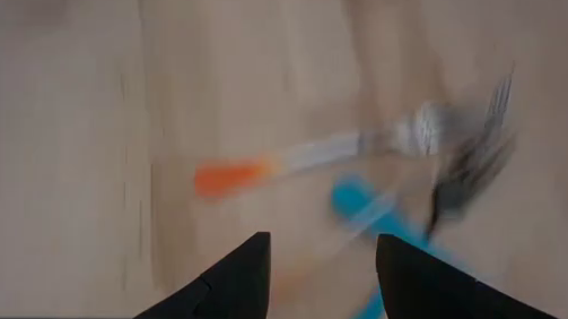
Question: In the camera's view, which way would the dark fork seen at <470, 163> need to slide to line up with the blue-handled fork seen at <354, 198>: left or right?
Answer: left

Question: After rotating the photo 90 degrees clockwise, is the dark fork seen at <470, 163> lower or higher than the orange-handled fork seen at <271, 169>?
Answer: lower

